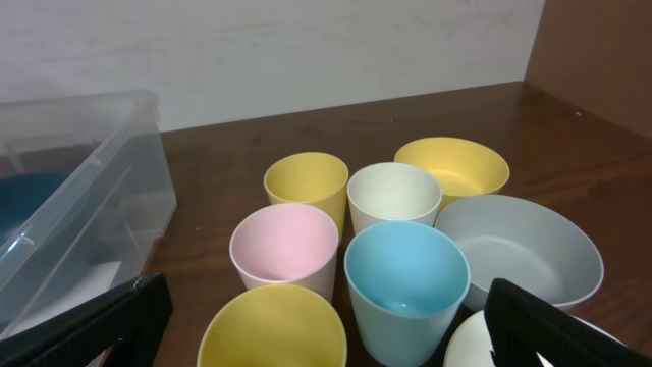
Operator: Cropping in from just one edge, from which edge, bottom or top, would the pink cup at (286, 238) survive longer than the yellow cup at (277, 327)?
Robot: Bottom.
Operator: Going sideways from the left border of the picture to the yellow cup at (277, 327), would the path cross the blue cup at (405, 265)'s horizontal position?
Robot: No.
